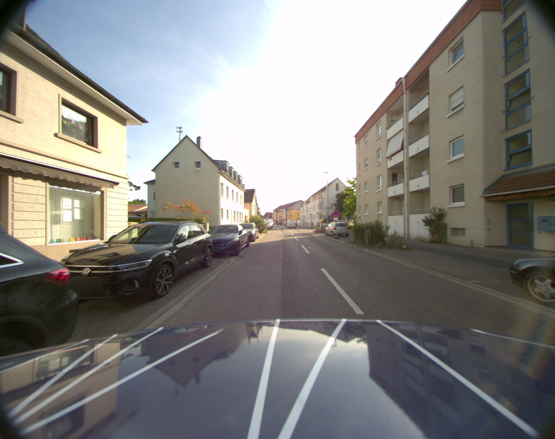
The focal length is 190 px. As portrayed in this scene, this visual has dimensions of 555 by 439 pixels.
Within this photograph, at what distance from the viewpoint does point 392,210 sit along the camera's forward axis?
61.5 feet

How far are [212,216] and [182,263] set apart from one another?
20.0m

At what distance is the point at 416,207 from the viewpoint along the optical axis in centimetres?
1562

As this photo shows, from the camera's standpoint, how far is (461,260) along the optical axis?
27.4 feet

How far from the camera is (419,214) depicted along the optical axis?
614 inches

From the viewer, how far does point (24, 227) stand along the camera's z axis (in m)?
6.05

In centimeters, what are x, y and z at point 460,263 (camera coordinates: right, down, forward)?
(725, 165, 777)

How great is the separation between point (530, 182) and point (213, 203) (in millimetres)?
24524

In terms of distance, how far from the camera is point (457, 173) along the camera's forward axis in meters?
11.3

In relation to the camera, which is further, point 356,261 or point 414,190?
point 414,190

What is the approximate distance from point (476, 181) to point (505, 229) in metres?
2.72

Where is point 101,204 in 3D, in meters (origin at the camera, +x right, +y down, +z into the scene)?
(-7.85, -0.76, 8.63)

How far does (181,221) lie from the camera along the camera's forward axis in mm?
20245

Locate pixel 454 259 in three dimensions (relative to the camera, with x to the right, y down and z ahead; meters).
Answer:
(7.75, 1.65, 8.56)

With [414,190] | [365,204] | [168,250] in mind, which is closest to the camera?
[168,250]

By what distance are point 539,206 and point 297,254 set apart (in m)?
10.7

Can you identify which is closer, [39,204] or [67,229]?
[39,204]

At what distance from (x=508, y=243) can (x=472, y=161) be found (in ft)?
14.9

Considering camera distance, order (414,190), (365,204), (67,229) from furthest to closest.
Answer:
1. (365,204)
2. (414,190)
3. (67,229)

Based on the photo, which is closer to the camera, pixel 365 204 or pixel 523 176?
pixel 523 176

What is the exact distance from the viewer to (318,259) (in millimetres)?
8655

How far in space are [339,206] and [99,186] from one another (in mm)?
47570

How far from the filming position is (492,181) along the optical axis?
9.83 m
